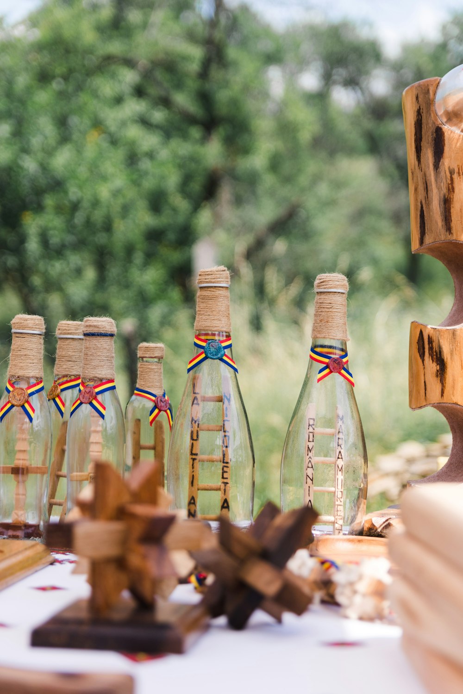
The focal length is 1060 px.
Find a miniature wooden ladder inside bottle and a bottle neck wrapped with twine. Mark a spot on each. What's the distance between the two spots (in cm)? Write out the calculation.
Miniature wooden ladder inside bottle: pixel (209, 459), depth ≈ 121.7 cm
Bottle neck wrapped with twine: pixel (330, 307), depth ≈ 123.8 cm
Difference in the image plane ≈ 22.4 cm
Depth difference = 123.8 − 121.7 = 2.1 cm
Distance = √(difference in the image plane² + depth difference²) = √(22.4² + 2.1²) = 22.5 cm
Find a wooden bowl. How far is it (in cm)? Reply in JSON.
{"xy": [348, 548], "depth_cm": 113.3}
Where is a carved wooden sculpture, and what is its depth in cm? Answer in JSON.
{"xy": [123, 566], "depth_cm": 89.3}
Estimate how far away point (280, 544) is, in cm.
91.1
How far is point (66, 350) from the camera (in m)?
1.354
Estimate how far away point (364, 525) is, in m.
1.248
